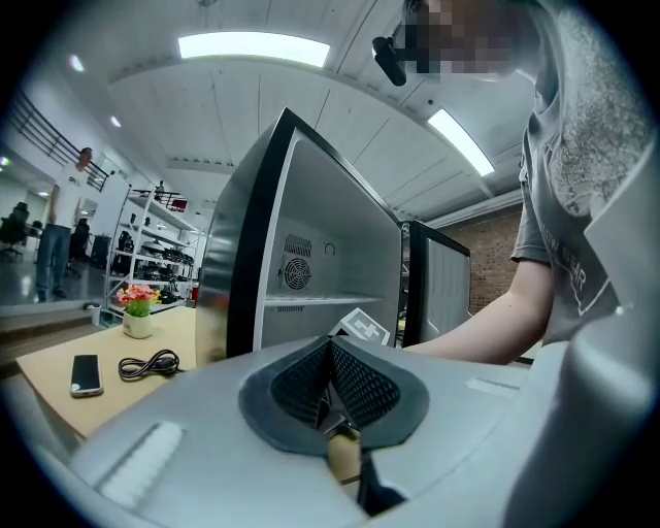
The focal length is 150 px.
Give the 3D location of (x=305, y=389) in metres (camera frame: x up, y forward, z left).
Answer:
(-0.076, 0.077, 0.014)

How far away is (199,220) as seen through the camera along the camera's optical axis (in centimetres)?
328.5

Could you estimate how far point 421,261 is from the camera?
381mm

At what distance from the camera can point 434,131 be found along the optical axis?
1181 mm

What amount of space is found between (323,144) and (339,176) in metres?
0.06

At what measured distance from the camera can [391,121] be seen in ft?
4.36

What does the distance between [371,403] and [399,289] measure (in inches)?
14.65

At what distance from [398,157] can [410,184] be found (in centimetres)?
69.3

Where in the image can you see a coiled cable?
(151, 363)

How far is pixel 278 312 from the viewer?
14.33 inches

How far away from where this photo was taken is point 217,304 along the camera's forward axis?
0.14 metres

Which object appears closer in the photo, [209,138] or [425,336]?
[425,336]

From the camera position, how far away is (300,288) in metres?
0.40

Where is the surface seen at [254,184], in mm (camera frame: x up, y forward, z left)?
(66, 118, 64)

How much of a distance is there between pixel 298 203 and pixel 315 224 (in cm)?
10.9

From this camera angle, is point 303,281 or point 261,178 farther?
point 303,281

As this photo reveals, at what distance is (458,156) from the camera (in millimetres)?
1390

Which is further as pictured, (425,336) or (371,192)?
(425,336)
